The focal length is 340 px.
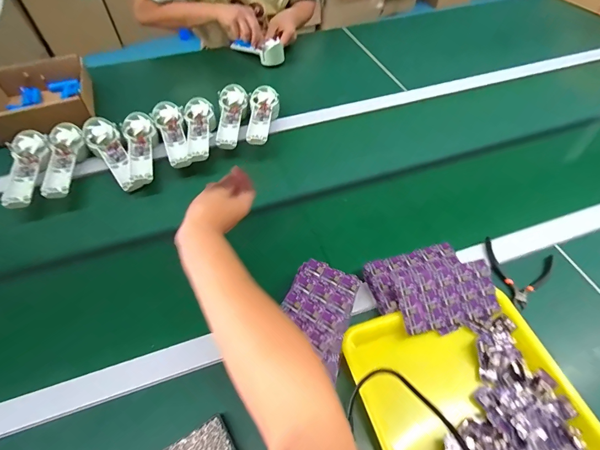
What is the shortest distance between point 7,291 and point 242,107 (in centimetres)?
53.5

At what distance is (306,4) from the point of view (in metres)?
1.034

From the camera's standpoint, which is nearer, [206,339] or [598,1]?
[206,339]

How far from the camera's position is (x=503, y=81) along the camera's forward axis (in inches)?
33.35

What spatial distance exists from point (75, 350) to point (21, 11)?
1.478m

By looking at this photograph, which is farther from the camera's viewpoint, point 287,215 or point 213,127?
point 213,127

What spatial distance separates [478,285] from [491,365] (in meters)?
0.103

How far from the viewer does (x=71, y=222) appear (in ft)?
1.975

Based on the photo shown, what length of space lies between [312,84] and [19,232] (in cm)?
71.4

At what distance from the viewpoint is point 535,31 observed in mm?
1171

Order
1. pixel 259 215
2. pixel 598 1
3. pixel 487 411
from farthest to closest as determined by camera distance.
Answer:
1. pixel 598 1
2. pixel 259 215
3. pixel 487 411

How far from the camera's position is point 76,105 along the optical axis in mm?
681

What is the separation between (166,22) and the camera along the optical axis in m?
0.884

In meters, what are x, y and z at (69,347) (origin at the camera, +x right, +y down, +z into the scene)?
(-0.416, 0.222, 0.617)

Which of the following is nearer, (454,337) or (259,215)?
(454,337)

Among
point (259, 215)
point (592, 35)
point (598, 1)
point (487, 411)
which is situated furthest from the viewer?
point (592, 35)

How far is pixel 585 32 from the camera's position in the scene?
46.50 inches

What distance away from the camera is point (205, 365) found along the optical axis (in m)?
0.454

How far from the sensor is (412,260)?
1.691ft

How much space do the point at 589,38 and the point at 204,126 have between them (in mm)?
1375

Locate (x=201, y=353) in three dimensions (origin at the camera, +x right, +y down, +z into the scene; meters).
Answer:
(-0.134, 0.174, 0.462)

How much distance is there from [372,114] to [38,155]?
2.206ft

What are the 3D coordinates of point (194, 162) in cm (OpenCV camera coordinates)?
(-20.4, -12.0, 65.9)
